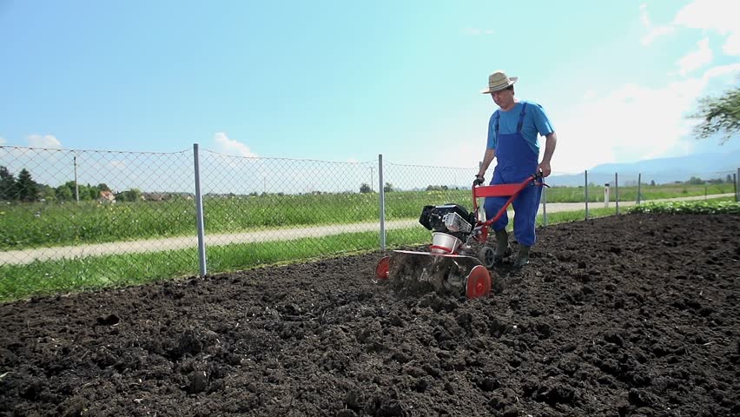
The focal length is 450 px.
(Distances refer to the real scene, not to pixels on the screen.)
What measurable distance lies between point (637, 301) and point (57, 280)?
605cm

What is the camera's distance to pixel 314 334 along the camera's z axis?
3.13 m

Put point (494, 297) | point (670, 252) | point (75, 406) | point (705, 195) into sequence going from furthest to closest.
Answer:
point (705, 195) → point (670, 252) → point (494, 297) → point (75, 406)

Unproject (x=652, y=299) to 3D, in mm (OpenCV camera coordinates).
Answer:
(2525, 811, 4023)

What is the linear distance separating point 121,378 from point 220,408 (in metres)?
0.76

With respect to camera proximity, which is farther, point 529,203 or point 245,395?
point 529,203

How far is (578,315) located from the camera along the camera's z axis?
11.7 ft

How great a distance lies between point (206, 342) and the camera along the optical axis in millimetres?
2980

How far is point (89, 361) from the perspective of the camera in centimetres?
275

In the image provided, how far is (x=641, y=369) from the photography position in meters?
2.63

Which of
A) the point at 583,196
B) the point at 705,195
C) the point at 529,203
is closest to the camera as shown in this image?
the point at 529,203

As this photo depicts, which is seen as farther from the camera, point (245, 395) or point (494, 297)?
point (494, 297)

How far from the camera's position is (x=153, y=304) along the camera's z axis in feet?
13.3

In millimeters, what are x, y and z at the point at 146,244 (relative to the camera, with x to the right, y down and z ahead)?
(-4159, 670, 8375)

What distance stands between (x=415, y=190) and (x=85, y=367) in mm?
6992

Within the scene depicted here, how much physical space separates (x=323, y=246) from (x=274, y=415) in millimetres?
5541

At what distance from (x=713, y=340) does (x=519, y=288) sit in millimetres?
1474

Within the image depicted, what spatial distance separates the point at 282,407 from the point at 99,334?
195 centimetres

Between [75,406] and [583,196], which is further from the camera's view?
[583,196]

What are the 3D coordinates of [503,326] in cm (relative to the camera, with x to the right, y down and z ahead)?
(94, 83, 319)

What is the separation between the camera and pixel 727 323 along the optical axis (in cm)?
344

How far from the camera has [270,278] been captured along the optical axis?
510 centimetres

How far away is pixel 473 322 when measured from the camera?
324cm
